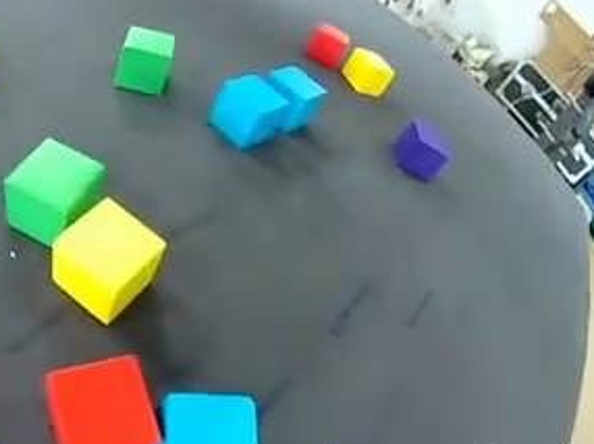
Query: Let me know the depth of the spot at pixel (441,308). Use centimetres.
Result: About 25.8 centimetres.
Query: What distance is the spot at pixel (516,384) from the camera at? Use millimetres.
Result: About 258 millimetres.
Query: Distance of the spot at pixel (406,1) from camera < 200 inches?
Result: Yes.
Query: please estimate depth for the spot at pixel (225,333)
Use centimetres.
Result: About 17.8 centimetres.
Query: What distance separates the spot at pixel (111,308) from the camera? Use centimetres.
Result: About 14.4 centimetres.
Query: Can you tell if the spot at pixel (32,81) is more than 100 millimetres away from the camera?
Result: Yes.
